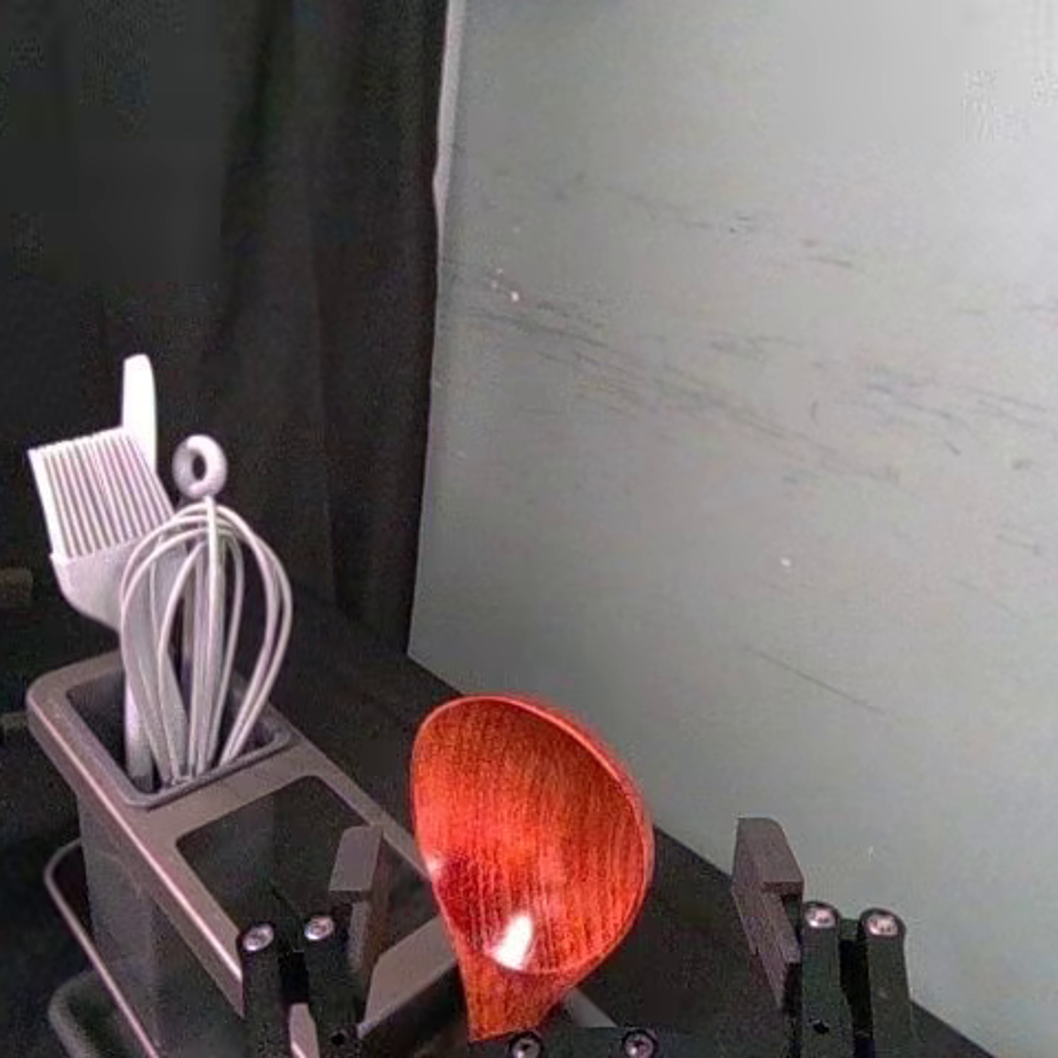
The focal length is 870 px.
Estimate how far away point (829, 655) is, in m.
0.707
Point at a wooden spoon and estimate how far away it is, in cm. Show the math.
Position in the image: (534, 836)
Opposite edges: (497, 698), (574, 983)
Span in the image = √((574 - 497)² + (983 - 698)²) = 295 px
Actual span ≈ 6.5 cm
Depth = focal length × actual span / span in the image = 870 × 6.5 / 295 = 19.2 cm
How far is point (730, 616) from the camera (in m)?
0.758
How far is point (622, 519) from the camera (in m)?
0.805
